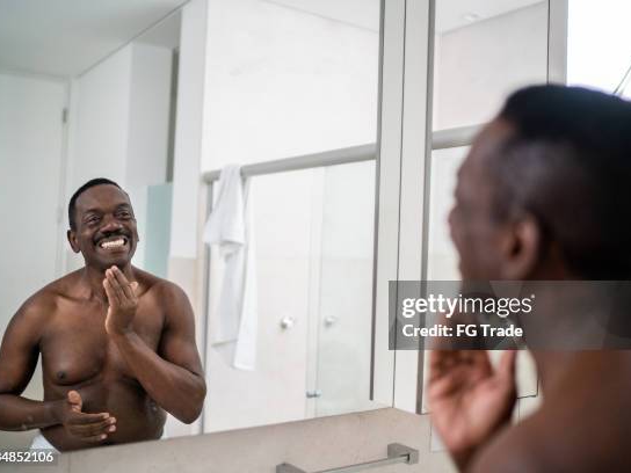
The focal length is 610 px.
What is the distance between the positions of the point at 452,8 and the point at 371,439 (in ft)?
2.28

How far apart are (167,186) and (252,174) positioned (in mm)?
131

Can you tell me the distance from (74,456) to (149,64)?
19.3 inches

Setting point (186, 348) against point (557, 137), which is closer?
point (557, 137)

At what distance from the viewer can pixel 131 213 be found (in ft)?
2.29

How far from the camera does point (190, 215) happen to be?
0.80 meters

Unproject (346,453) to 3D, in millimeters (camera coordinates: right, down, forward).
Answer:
(51, 359, 1015)

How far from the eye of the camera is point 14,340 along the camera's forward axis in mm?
672

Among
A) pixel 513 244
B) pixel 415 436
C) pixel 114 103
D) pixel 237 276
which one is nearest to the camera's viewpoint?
pixel 513 244

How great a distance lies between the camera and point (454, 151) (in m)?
0.67

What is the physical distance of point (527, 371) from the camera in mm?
426

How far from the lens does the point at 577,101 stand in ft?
0.68

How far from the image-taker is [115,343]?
689mm

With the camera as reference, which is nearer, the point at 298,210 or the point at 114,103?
the point at 114,103

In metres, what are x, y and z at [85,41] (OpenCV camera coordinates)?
(-0.26, -0.22, 0.71)

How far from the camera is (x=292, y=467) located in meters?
0.94

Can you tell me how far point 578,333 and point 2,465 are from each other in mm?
718

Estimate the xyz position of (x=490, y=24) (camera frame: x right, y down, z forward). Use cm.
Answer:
(22, -27, 78)

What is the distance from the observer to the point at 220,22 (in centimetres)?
81

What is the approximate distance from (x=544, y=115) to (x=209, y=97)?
64 centimetres

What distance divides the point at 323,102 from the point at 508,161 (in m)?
0.71

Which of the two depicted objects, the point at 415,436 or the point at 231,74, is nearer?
the point at 231,74

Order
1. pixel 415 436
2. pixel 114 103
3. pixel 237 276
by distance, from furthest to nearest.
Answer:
pixel 415 436, pixel 237 276, pixel 114 103
